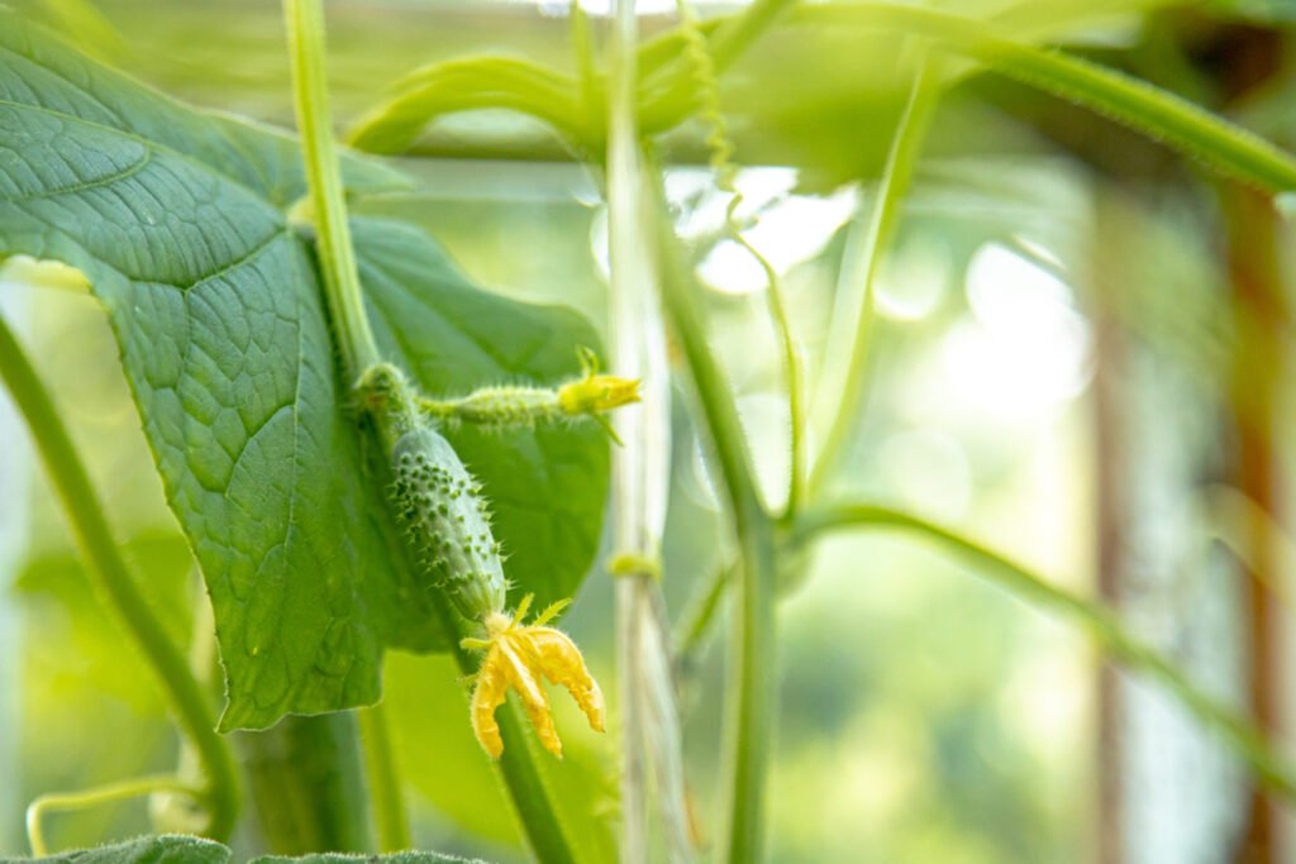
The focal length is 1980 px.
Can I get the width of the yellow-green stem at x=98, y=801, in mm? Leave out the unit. 4
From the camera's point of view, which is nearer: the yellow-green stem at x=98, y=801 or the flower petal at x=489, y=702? flower petal
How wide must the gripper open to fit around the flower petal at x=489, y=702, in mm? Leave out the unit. 6
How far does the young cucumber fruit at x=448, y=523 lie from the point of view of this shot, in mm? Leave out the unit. 374
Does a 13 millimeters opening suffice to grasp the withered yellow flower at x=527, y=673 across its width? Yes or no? no
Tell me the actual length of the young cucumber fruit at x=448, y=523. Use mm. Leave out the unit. 39
